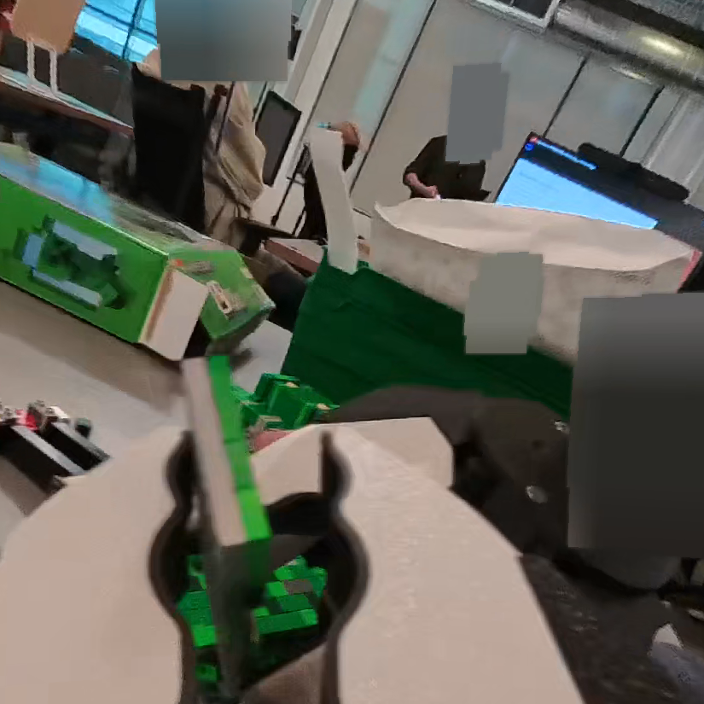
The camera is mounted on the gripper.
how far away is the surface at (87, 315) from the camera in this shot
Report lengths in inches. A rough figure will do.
21 inches.
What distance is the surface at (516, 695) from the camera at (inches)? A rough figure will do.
3 inches.
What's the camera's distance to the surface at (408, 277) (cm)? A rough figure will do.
54 centimeters.
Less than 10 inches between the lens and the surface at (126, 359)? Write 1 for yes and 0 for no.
0
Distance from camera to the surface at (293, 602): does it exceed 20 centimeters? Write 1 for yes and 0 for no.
0
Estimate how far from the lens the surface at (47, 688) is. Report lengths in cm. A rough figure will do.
6 centimeters.
